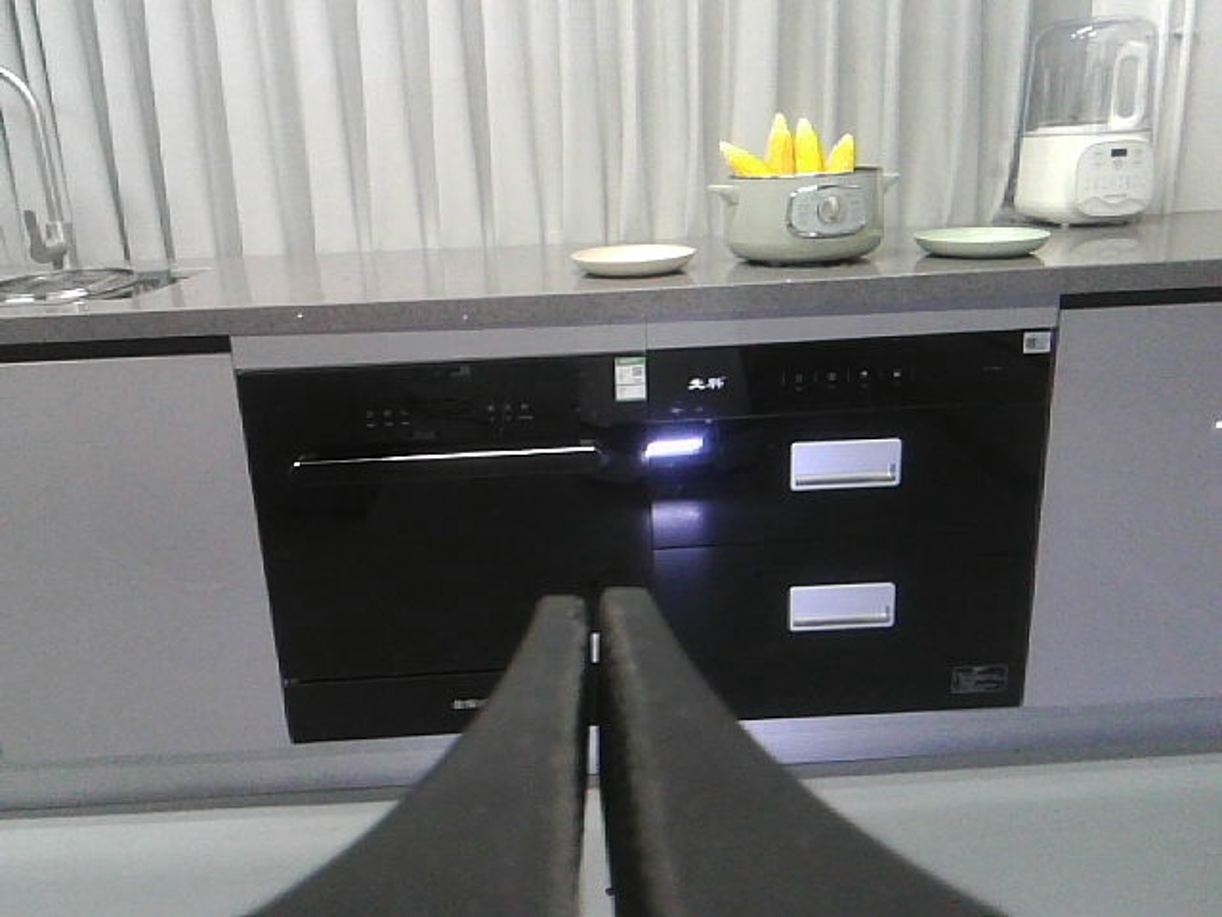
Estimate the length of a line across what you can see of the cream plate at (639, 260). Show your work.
Real size ≈ 18.1 cm
Endpoints: (571, 260), (690, 260)
Apparent size = 690 - 571 = 119 px
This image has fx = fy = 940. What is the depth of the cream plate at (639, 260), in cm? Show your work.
Depth = focal length × real size / apparent size = 940 × 18.1 / 119 = 143.0 cm
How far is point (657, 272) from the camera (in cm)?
141.6
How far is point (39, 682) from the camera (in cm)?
145.2
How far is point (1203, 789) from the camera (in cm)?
146.2
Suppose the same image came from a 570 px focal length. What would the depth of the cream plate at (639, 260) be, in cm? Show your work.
Depth = focal length × real size / apparent size = 570 × 18.1 / 119 = 86.7 cm
